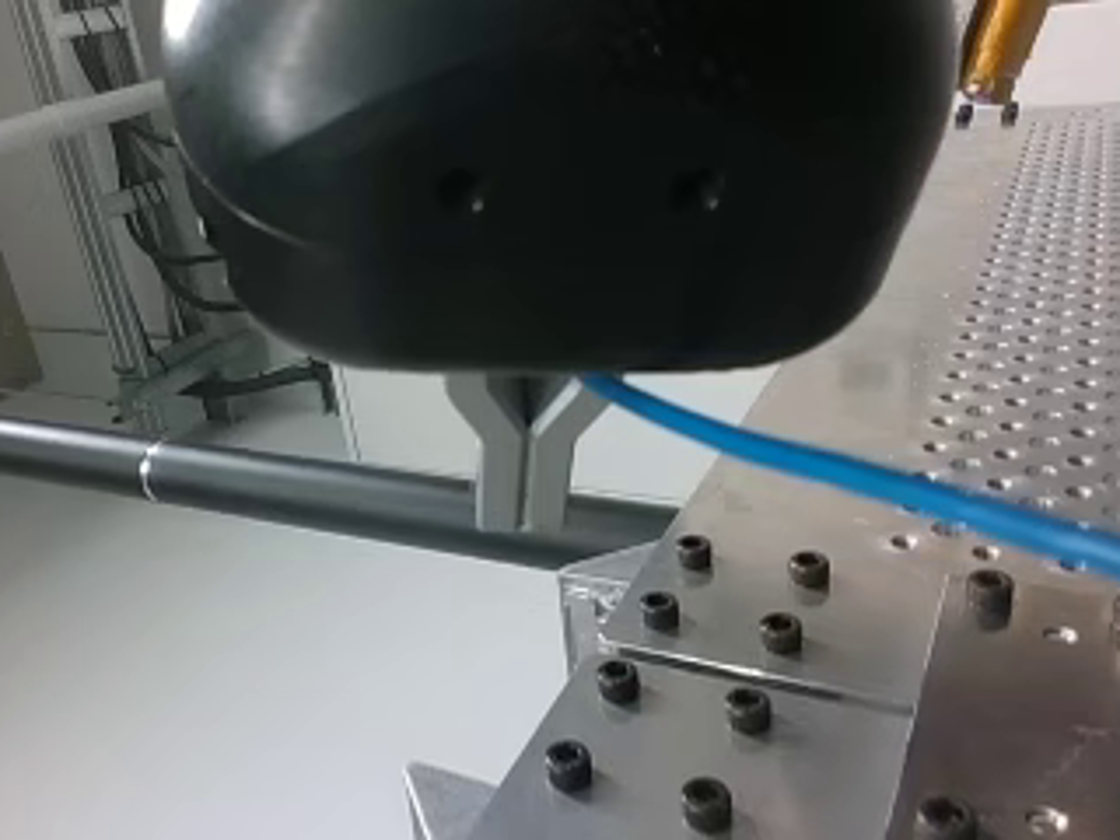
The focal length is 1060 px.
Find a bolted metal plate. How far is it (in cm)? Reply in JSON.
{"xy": [810, 775], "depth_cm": 21.7}
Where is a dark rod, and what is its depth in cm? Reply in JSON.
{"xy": [407, 509], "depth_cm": 41.4}
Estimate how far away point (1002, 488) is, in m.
0.309
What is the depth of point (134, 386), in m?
1.972
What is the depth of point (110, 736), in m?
1.364
